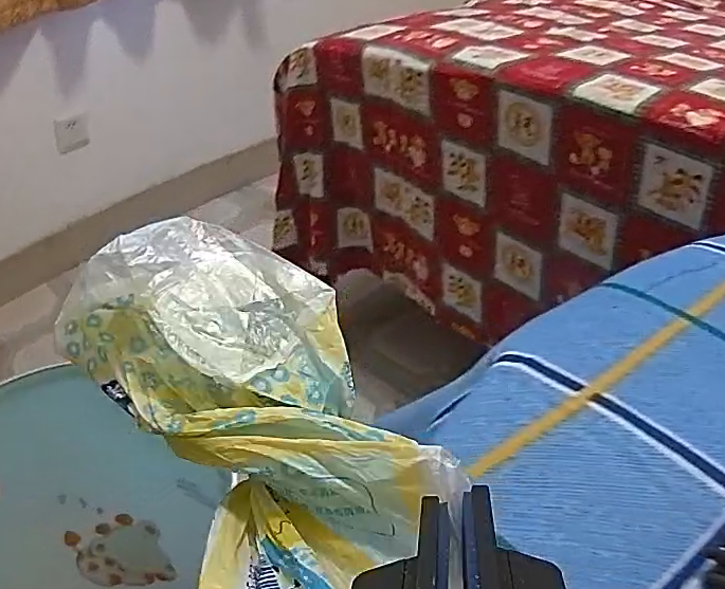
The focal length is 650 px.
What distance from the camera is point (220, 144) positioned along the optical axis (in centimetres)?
190.0

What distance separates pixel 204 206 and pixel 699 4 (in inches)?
56.27

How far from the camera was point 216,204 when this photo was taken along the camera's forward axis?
1.888 metres

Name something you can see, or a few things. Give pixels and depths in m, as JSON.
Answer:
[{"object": "blue checked table", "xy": [665, 396], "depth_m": 0.242}, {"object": "twisted yellow plastic bag", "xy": [241, 396], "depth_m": 0.148}, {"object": "red-quilted bed", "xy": [665, 131], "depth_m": 0.588}]

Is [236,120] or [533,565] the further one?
[236,120]

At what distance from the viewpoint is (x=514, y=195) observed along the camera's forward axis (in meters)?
0.790

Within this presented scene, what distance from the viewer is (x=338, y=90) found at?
983 mm

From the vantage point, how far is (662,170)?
0.609 m

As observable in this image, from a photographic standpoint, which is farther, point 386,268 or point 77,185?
point 77,185

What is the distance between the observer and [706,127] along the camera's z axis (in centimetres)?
55.8

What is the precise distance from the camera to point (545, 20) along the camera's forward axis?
0.969 meters

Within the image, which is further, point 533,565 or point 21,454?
point 21,454

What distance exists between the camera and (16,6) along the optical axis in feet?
4.206

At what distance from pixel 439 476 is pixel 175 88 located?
1809mm

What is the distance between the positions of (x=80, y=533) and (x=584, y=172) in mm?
606

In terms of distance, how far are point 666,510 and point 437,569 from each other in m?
0.143

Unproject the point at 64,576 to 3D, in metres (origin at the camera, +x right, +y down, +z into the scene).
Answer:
(-0.202, 0.179, 0.370)

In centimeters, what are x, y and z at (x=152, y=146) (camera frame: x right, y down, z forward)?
(-59.7, -42.1, 175.5)
